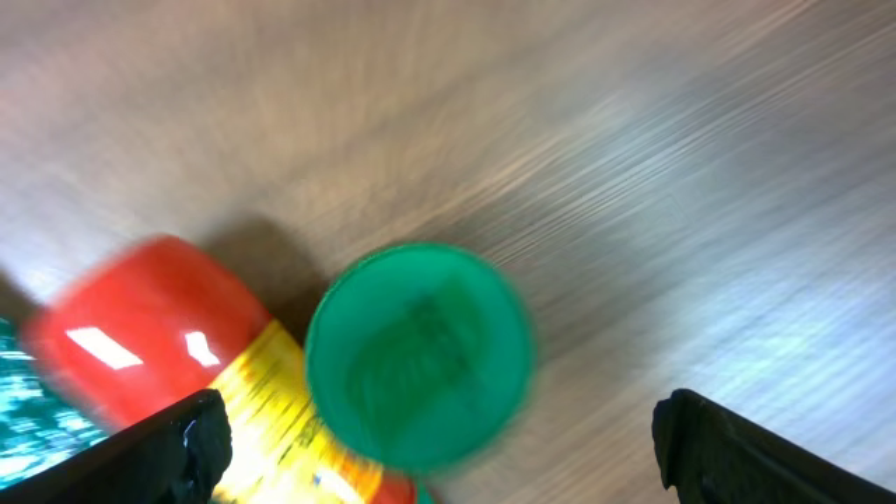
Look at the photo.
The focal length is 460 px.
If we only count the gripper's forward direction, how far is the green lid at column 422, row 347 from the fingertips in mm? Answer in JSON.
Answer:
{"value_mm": 37}
